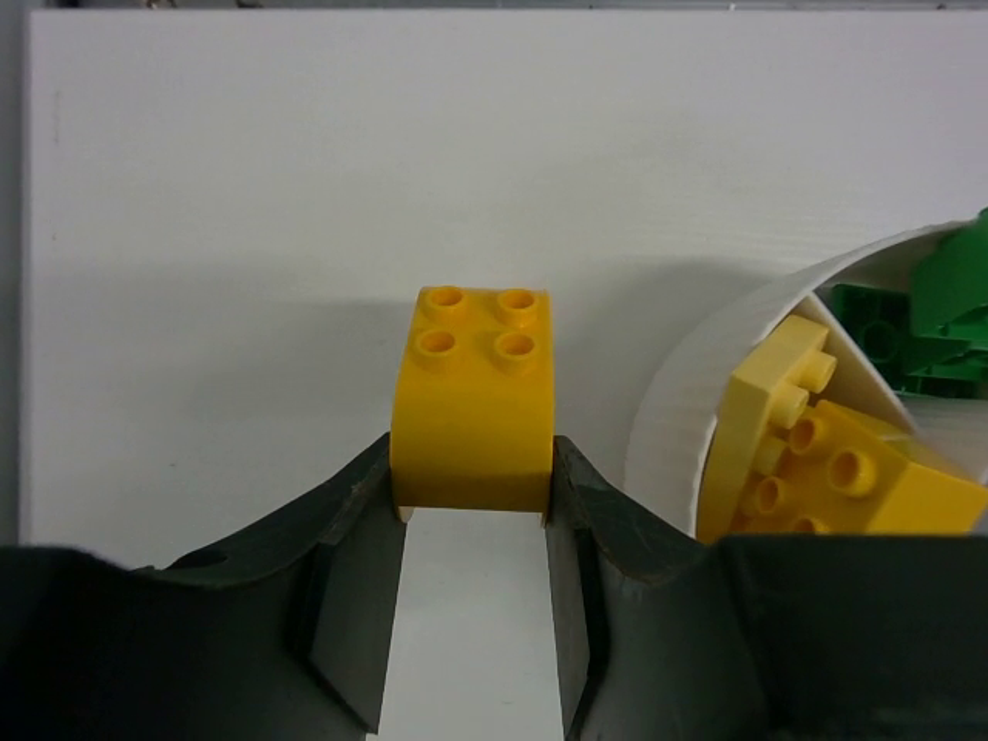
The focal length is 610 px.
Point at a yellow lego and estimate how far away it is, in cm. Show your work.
Location: (471, 423)
Edges: (395, 400), (553, 400)
Size in the image = 553 - 395 = 158 px
Real size: about 3.1 cm
Distance from the camera = focal length * real size / size in the image = 610 * 3.1 / 158 = 12.0 cm
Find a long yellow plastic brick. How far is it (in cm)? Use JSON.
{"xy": [852, 474], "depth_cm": 11.5}
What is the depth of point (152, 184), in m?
0.227
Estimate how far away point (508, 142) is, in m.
0.230
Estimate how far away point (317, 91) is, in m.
0.229
